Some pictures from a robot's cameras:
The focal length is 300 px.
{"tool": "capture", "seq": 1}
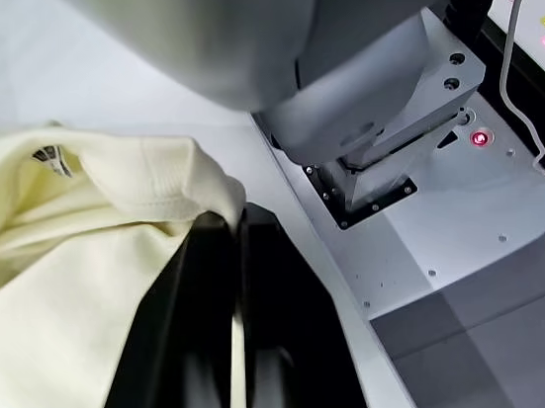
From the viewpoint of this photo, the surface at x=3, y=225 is 0.129 m away.
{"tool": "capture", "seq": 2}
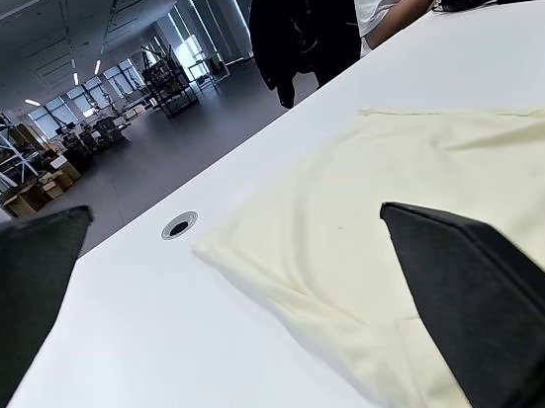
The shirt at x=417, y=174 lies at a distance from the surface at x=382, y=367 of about 0.213 m.
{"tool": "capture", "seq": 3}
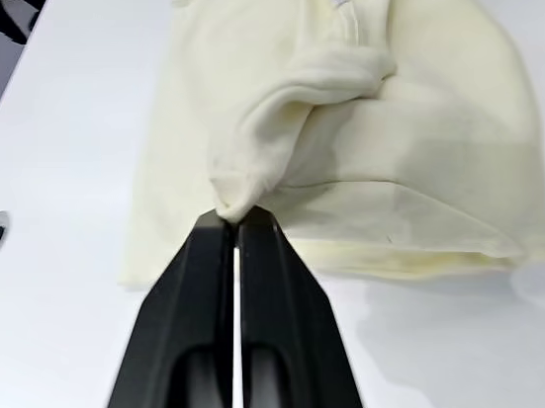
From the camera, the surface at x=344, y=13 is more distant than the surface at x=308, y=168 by 0.096 m.
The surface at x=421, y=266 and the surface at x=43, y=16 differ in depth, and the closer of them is the surface at x=421, y=266.
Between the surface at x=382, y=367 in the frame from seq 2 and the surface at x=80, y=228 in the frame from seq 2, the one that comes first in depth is the surface at x=80, y=228 in the frame from seq 2.
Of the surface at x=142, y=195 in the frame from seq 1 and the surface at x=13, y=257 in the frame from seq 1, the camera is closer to the surface at x=142, y=195 in the frame from seq 1.
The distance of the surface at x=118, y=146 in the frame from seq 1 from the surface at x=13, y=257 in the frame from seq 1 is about 0.091 m.
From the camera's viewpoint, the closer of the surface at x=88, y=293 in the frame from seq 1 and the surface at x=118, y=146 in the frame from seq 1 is the surface at x=118, y=146 in the frame from seq 1.
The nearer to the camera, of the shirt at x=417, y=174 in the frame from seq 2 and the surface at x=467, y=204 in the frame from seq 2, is the surface at x=467, y=204 in the frame from seq 2.
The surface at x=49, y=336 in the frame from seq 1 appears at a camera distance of 0.111 m.
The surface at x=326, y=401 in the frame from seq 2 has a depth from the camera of 0.175 m.
